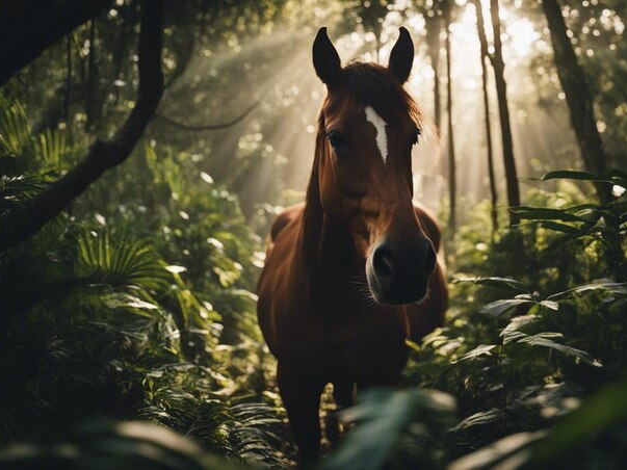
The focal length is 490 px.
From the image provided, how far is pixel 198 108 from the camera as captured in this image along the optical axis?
23.7 metres

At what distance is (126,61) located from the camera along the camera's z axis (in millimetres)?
10349

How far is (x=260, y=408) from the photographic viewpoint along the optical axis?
3.09 m

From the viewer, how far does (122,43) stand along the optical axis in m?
3.62

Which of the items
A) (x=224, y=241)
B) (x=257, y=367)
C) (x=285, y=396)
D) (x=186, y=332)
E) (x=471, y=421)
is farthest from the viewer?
(x=224, y=241)

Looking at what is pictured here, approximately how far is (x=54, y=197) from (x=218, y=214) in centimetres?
461

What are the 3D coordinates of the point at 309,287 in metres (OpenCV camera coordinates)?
(-0.02, 0.31, 2.90)

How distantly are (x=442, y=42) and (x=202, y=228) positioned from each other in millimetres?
9883

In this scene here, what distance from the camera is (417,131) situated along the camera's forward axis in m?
2.53

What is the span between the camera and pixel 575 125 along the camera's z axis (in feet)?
19.9

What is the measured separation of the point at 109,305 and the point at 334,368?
4.74 feet

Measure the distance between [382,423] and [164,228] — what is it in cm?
545

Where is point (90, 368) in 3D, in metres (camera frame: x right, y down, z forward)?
(-1.22, 0.73, 2.68)

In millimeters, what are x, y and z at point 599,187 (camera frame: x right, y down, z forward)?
(2764, -457, 4704)

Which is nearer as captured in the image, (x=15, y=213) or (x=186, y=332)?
(x=15, y=213)

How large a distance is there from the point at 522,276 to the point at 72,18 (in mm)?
4171

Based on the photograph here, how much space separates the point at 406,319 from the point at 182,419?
151cm

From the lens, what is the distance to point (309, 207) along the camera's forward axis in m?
3.03

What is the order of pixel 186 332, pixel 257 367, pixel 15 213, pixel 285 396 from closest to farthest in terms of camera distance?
pixel 15 213, pixel 285 396, pixel 186 332, pixel 257 367

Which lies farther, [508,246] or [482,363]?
[508,246]

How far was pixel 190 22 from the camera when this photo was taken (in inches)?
406

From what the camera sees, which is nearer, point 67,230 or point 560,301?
point 560,301

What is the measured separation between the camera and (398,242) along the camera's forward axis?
2.01 metres
